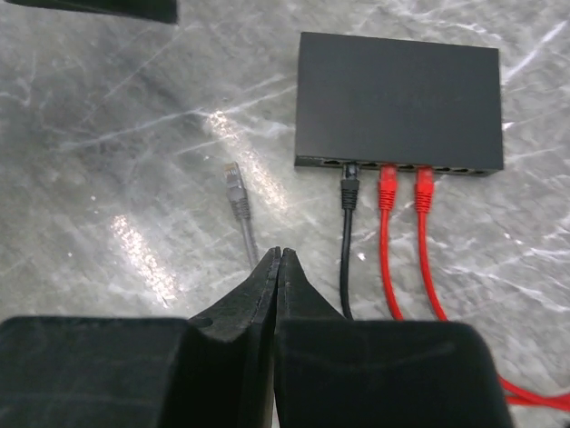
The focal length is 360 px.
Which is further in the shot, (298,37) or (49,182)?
(298,37)

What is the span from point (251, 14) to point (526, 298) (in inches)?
12.68

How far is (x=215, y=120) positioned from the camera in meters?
0.285

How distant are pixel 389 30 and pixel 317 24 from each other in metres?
0.063

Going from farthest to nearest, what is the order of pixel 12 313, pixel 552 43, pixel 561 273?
pixel 552 43, pixel 561 273, pixel 12 313

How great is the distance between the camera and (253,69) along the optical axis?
0.292 meters

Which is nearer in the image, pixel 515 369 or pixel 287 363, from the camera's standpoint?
pixel 287 363

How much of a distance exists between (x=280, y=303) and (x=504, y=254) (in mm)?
261

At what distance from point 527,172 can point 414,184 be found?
100 millimetres

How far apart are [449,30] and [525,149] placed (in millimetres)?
122

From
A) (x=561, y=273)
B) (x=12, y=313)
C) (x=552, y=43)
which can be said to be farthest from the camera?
(x=552, y=43)

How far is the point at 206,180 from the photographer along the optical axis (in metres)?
0.278

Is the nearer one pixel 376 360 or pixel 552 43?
pixel 376 360

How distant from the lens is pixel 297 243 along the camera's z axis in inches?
10.80

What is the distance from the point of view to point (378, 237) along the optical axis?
277mm

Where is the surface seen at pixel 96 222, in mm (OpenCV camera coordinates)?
(-141, 6, 270)

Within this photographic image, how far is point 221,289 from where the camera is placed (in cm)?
26.7

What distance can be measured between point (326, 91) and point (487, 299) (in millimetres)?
204

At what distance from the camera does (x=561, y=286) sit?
0.914 feet

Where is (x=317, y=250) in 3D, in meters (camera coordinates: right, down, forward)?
(0.025, 0.028, 0.274)

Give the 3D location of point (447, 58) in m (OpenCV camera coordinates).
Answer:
(0.128, -0.122, 0.274)

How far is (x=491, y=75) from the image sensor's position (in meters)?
0.273

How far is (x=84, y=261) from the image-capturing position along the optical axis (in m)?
0.266
